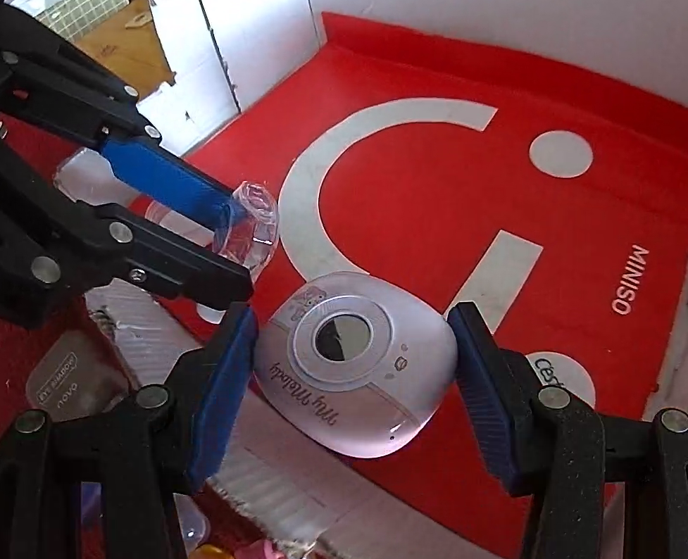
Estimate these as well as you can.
Seen from the camera, of the spot at pixel (115, 390) and the spot at pixel (290, 3) the further one is the spot at pixel (290, 3).
Measured from the camera, the spot at pixel (109, 151) is 132 millimeters away.
Out of the spot at pixel (53, 288) and the spot at pixel (370, 324), the one further from the camera is the spot at pixel (370, 324).
From the lens, the spot at pixel (284, 395) is about 105 millimeters away.
From the viewpoint of this photo, the spot at pixel (96, 250) is 92 millimeters away.
